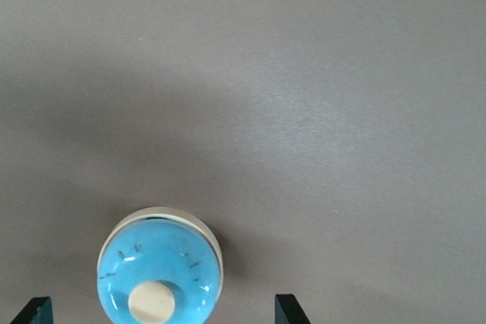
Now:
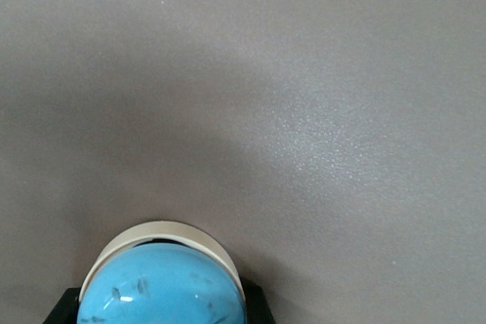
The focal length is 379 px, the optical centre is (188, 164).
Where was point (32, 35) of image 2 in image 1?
[48, 74]
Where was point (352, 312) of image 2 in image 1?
[312, 257]
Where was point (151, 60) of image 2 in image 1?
[137, 82]
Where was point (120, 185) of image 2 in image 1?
[124, 178]
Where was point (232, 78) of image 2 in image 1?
[198, 88]
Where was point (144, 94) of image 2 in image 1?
[135, 107]
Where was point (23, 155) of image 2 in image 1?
[50, 163]
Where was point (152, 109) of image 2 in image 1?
[142, 118]
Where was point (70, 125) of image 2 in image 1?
[82, 137]
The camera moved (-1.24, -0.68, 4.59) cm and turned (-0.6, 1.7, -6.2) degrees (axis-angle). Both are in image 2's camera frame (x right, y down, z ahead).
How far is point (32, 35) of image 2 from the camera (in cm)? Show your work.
In image 1: (48, 74)
Lens distortion: small
With the camera's turn undone = (48, 74) rotated by (0.6, -1.7, 6.2) degrees = (46, 53)
Shift in y = 53 − 35 = 18 px
Pixels from centre = 53 − 164 = -111 px
Depth = (focal length × move down − pixels from centre × move ahead) / shift = (379 × (-0.68) − (-111) × 4.59) / 18 = (-257.72 − (-509.49)) / 18 = 251.77 / 18 = 14.0 cm
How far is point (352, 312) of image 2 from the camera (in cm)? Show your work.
In image 1: (312, 257)
Lens distortion: small
With the camera's turn undone = (312, 257) rotated by (0.6, -1.7, 6.2) degrees = (289, 264)
Shift in x = 289 − 352 = -63 px
Pixels from centre = 289 − 188 = 101 px
Depth = (focal length × move right − pixels from centre × move ahead) / shift = (379 × (-1.24) − 101 × 4.59) / (-63) = (-469.96 − 463.59) / (-63) = -933.55 / (-63) = 14.8 cm
